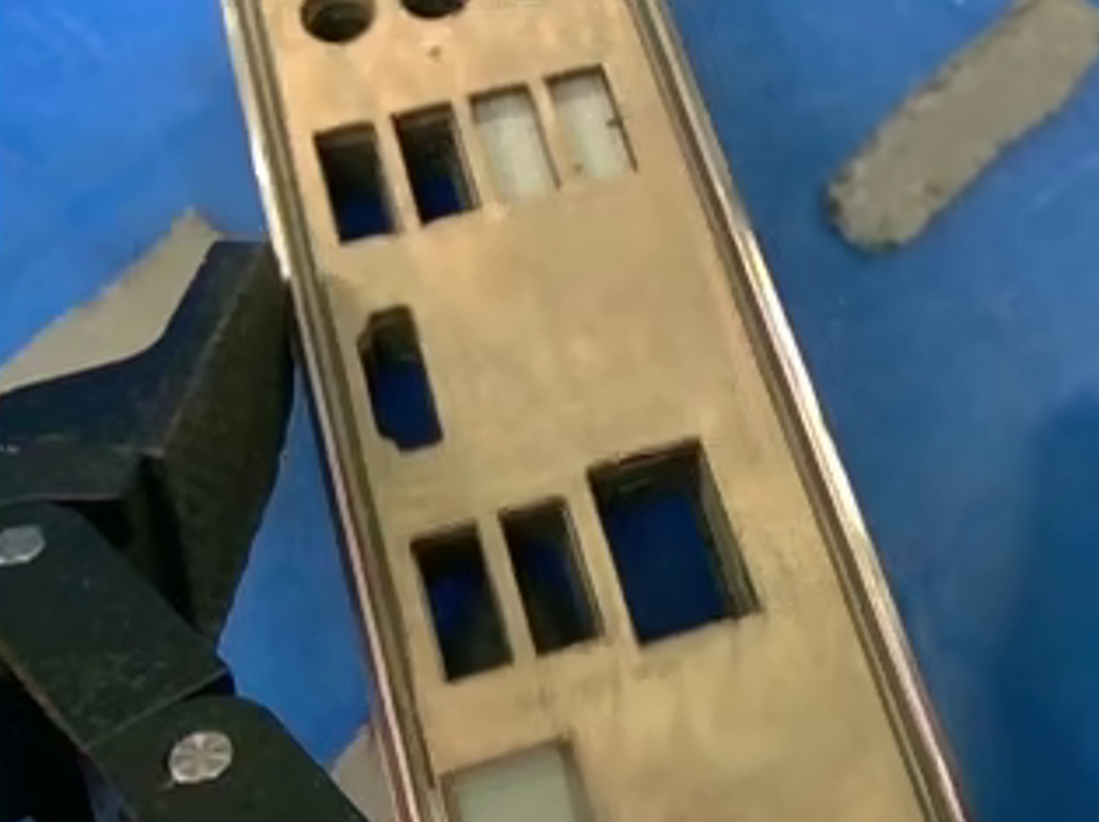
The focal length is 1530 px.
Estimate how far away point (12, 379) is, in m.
0.157
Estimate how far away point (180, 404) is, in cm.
12.3
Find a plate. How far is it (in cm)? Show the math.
Position in the image: (561, 386)
Opposite edges: (330, 477), (803, 366)
Span in the image = √((803 − 330)² + (477 − 366)²) = 486 px
True span ≈ 4.6 cm
Depth = focal length × true span ÷ span in the image = 1530 × 4.6 ÷ 486 = 14.5 cm
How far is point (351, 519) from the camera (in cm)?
13.8
